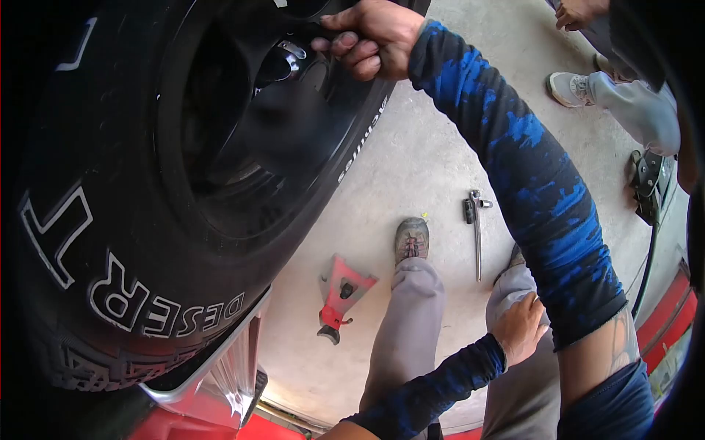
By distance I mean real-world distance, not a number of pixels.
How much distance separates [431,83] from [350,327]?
108.6cm

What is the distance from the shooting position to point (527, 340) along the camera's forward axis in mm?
234

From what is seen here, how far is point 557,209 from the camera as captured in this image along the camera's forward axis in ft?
0.42

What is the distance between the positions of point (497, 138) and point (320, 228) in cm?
69.1

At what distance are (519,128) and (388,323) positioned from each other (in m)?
0.49

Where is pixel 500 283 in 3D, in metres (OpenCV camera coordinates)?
(0.449, 0.154, 0.607)

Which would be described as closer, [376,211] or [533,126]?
[533,126]

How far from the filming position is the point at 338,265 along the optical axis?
795mm

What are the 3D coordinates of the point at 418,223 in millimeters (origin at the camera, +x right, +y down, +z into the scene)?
(170, -32, 644)

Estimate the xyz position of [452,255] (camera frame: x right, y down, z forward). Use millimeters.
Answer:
(311, 69, 710)

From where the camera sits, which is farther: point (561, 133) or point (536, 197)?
point (561, 133)

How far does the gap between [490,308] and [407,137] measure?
22.57 inches

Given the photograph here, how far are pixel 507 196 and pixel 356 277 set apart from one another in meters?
0.66

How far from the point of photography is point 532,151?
12.8 cm

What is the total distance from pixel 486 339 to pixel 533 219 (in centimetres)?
21.8

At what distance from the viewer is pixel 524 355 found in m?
0.23

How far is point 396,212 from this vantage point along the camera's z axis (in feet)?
2.25

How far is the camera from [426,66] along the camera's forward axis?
0.15 metres

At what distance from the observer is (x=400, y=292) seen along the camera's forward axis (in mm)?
599

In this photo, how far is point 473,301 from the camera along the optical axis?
2.525 ft

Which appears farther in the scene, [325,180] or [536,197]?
[325,180]
